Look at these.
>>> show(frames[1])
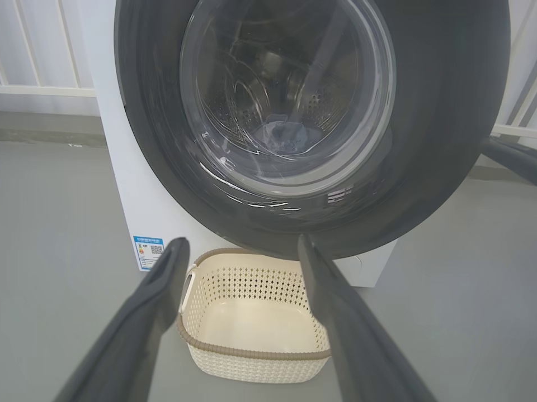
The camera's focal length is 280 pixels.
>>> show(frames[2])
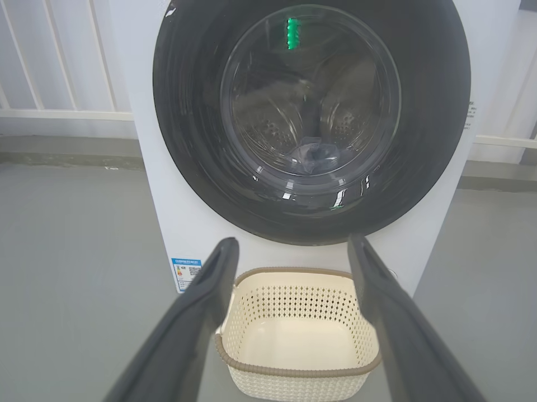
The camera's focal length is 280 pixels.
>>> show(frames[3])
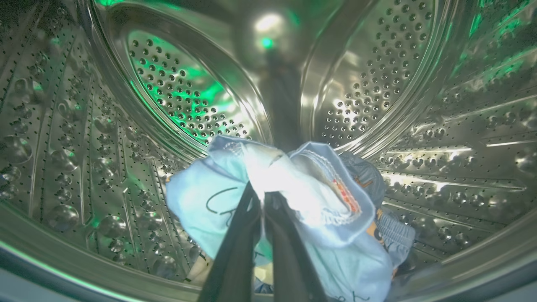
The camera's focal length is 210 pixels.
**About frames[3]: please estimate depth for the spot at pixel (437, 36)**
approx. 253 mm

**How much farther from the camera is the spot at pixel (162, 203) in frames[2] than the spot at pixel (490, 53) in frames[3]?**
313 mm

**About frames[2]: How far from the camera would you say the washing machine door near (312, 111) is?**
approx. 476 mm

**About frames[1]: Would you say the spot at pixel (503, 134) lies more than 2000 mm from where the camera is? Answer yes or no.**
no

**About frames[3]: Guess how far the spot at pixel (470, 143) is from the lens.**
approx. 224 mm

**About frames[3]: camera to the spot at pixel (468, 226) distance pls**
approx. 199 mm

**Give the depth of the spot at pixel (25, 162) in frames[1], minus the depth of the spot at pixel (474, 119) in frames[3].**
765 mm

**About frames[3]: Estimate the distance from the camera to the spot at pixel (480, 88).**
approx. 223 mm

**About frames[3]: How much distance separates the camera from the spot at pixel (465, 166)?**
approx. 223 mm

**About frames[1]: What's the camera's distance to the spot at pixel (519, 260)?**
approx. 812 mm

